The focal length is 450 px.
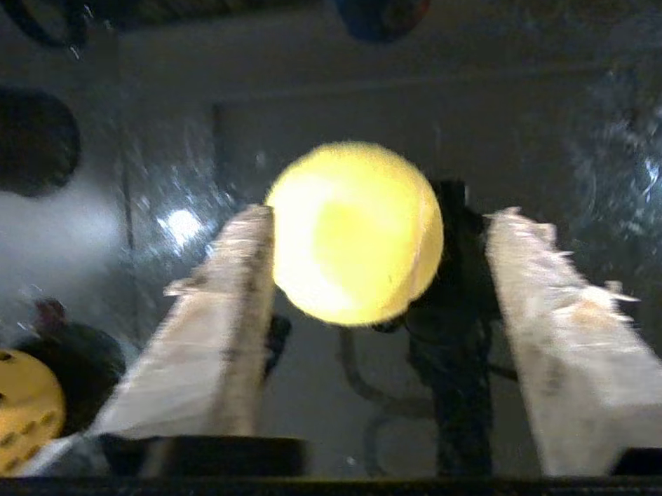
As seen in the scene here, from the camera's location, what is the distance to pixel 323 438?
0.21 m

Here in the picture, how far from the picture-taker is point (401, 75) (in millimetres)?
192

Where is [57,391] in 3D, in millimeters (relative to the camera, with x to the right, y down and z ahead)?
(-138, 73, 230)

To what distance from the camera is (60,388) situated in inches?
9.46

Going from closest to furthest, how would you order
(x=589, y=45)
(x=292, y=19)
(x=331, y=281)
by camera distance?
1. (x=331, y=281)
2. (x=589, y=45)
3. (x=292, y=19)

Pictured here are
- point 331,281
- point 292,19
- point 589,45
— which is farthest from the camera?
point 292,19

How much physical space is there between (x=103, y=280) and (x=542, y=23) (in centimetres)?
23.6

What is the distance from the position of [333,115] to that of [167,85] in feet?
0.28

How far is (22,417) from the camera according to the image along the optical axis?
0.686ft

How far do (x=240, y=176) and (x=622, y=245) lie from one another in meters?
0.17

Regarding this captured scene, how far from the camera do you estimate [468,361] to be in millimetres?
194

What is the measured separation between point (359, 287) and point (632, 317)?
0.389ft

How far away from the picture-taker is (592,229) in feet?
0.59

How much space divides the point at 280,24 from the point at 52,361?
8.18 inches

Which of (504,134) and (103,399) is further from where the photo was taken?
(103,399)

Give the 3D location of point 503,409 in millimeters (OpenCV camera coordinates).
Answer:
(74, 69, 191)

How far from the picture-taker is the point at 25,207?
24.3cm

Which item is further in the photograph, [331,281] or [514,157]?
[514,157]

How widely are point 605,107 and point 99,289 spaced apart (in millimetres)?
248

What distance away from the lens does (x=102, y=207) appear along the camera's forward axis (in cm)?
23.2

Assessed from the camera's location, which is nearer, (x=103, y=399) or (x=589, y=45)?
(x=589, y=45)

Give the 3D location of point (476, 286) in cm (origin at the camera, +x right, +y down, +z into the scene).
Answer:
(6.2, 1.7, 19.2)

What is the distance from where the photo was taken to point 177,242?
22.3cm
